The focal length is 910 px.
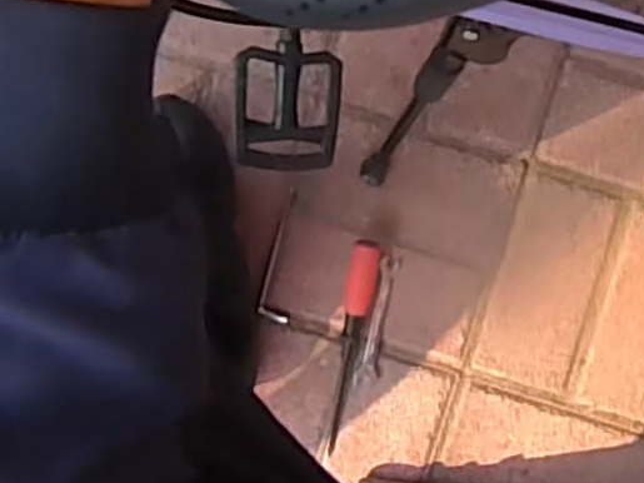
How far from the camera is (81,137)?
0.802 ft

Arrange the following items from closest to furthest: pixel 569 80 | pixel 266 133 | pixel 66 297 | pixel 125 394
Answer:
pixel 66 297 → pixel 125 394 → pixel 266 133 → pixel 569 80

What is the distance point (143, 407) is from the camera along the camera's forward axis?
0.275 metres

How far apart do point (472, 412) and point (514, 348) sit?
0.071 m

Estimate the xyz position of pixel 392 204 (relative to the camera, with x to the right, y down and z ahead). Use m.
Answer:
(0.064, -0.034, 0.831)

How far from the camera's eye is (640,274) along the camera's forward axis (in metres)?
0.822

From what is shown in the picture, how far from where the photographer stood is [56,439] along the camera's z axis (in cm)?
25.6

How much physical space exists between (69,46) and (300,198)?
60.4 centimetres

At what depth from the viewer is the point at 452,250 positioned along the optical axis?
2.729 feet

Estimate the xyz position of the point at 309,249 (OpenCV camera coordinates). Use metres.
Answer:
(-0.011, 0.007, 0.837)

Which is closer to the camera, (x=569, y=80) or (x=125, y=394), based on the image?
(x=125, y=394)

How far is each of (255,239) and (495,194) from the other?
0.224 meters

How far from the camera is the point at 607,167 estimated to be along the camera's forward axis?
0.822 m

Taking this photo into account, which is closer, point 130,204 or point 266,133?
point 130,204

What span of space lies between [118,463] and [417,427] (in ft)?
1.946

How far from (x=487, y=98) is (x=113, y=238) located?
619 mm

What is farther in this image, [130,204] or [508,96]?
[508,96]

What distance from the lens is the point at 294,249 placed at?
0.843 meters

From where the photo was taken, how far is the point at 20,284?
23.4 cm

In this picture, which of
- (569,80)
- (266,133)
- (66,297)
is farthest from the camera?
(569,80)

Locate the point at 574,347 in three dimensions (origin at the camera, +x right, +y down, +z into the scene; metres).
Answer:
(0.232, 0.097, 0.828)

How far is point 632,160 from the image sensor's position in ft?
2.691

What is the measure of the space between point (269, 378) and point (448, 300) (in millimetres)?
180
